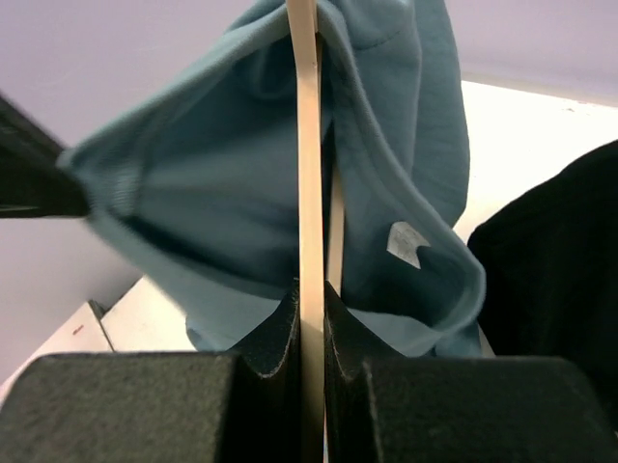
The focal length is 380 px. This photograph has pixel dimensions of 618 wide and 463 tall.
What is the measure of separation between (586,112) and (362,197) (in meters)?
0.501

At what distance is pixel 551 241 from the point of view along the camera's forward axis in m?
0.199

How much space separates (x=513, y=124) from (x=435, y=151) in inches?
16.39

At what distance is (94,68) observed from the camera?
53.8 cm

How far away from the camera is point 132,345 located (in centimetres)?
59.5

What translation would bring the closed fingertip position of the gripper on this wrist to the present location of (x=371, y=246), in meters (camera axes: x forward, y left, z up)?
(0.026, -0.026, 0.014)

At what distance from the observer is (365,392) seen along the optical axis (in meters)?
0.036

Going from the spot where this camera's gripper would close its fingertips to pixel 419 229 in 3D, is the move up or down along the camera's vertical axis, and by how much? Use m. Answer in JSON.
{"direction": "up", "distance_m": 0.022}

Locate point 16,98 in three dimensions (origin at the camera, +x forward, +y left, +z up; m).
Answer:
(0.499, 0.399, 0.185)

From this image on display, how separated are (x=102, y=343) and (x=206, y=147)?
605 millimetres

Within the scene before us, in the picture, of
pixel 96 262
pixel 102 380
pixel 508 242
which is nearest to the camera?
pixel 102 380

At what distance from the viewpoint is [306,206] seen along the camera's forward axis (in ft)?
0.366

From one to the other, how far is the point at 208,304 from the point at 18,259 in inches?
23.49

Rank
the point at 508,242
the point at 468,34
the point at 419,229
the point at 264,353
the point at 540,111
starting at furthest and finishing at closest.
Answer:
the point at 468,34, the point at 540,111, the point at 508,242, the point at 419,229, the point at 264,353

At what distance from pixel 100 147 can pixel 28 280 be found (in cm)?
64.0

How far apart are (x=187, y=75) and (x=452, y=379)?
0.383ft

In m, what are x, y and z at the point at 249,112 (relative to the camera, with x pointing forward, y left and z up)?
(0.139, 0.025, 0.046)

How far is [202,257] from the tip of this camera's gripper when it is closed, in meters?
0.046

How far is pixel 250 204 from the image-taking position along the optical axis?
0.502 feet

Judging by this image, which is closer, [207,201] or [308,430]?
[308,430]

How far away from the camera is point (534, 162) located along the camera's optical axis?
487mm

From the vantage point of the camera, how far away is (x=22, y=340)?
0.640 meters

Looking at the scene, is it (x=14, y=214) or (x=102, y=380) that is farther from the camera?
(x=14, y=214)

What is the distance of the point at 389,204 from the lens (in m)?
0.159

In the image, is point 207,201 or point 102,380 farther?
point 207,201

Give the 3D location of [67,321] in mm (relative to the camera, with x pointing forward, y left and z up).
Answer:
(674, 448, -151)

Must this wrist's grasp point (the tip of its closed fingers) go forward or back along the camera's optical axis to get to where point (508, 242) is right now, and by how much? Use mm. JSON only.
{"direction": "forward", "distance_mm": 66}
